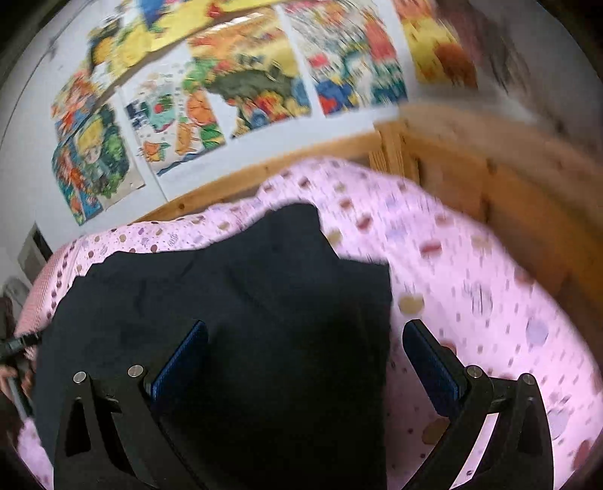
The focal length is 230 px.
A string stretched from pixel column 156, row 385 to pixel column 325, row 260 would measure 14 cm.
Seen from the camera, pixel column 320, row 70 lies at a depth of 46 cm.
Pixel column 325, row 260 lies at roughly 17 cm from the camera.
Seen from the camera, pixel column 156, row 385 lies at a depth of 6 cm.
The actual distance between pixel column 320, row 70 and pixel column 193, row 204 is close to 51 cm.
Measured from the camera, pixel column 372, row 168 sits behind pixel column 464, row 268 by 43 cm.
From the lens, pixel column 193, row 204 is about 61 cm away.
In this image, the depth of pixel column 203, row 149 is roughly 58 cm.
